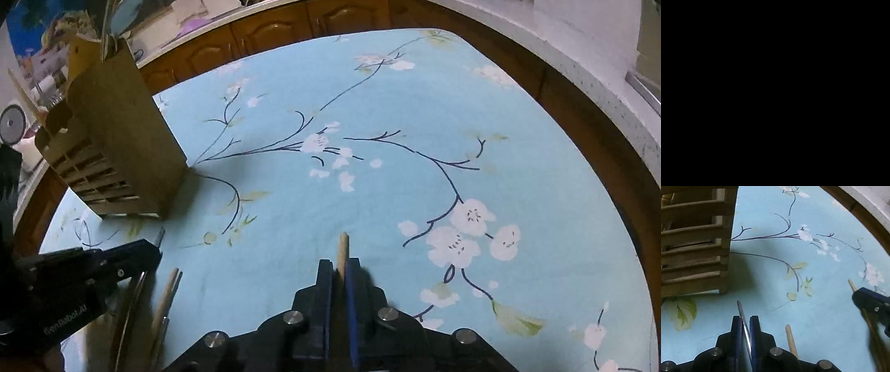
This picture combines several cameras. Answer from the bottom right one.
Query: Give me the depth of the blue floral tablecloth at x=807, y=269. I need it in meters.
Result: 0.164 m from the camera.
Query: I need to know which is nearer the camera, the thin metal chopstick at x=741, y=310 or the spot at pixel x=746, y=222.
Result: The thin metal chopstick at x=741, y=310, by the look of it.
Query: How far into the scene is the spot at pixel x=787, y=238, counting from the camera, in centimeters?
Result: Around 17.3 cm.
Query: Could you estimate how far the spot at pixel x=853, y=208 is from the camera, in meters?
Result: About 0.401 m.
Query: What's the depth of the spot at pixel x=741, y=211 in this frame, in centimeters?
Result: The spot at pixel x=741, y=211 sits about 17.9 cm away.
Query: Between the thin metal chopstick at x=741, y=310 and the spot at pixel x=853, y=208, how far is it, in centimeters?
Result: Close to 45.3 cm.
